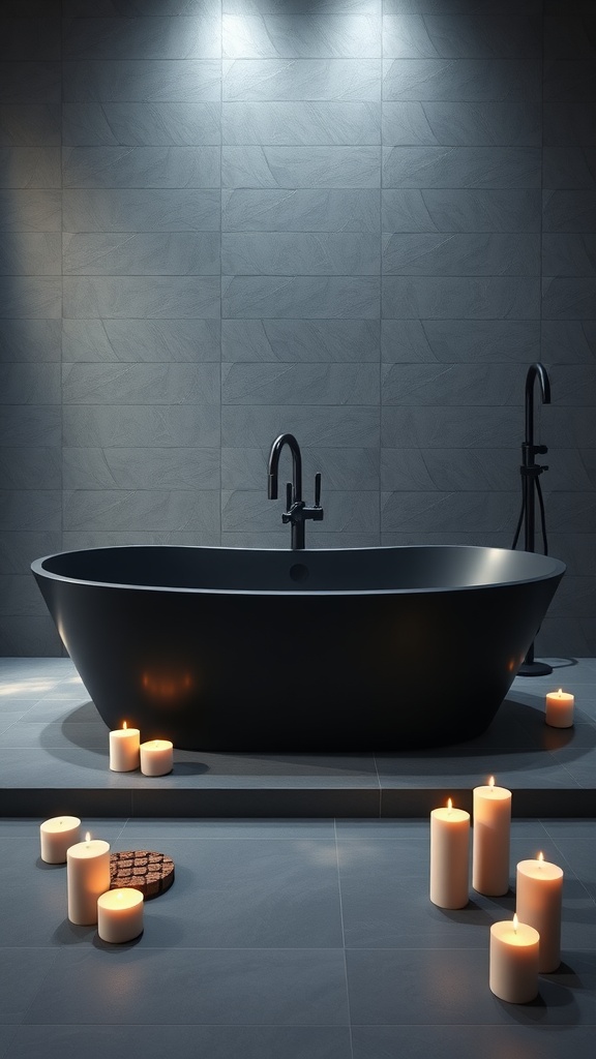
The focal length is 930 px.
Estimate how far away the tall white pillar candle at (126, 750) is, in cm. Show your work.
Edges: (124, 721), (124, 773)
Real span ≈ 14.5 cm
Span in pixels = 773 - 721 = 52 px
Depth = focal length * real span / span in pixels = 930 * 14.5 / 52 = 259.3 cm
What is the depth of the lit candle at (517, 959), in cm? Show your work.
Edges: (515, 914), (515, 1004)
Real span ≈ 15.5 cm
Span in pixels = 1004 - 914 = 90 px
Depth = focal length * real span / span in pixels = 930 * 15.5 / 90 = 160.2 cm
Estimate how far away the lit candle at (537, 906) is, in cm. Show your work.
Edges: (540, 853), (540, 973)
Real span ≈ 22.1 cm
Span in pixels = 973 - 853 = 120 px
Depth = focal length * real span / span in pixels = 930 * 22.1 / 120 = 171.3 cm
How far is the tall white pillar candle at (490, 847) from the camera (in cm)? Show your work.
Edges: (491, 784), (491, 897)
Real span ≈ 24.6 cm
Span in pixels = 897 - 784 = 113 px
Depth = focal length * real span / span in pixels = 930 * 24.6 / 113 = 202.5 cm
